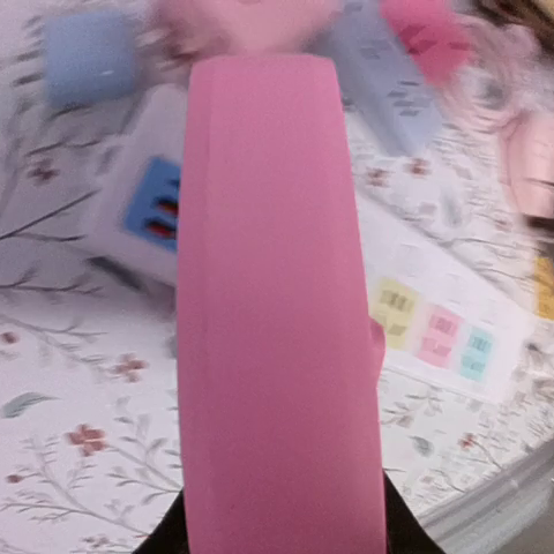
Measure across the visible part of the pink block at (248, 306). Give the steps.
Actual span ≈ 2.9 cm
Edge pixels: (178, 308), (366, 304)
Apparent span = √((366 − 178)² + (308 − 304)²) = 188 px
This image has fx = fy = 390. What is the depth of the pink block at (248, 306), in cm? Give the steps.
Depth = focal length × actual span / apparent span = 390 × 2.9 / 188 = 6.0 cm
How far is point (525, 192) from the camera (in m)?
0.28
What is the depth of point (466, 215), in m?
0.27
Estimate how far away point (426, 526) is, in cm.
28.0
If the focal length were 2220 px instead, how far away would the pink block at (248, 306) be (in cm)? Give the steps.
Depth = focal length × actual span / apparent span = 2220 × 2.9 / 188 = 34.2 cm
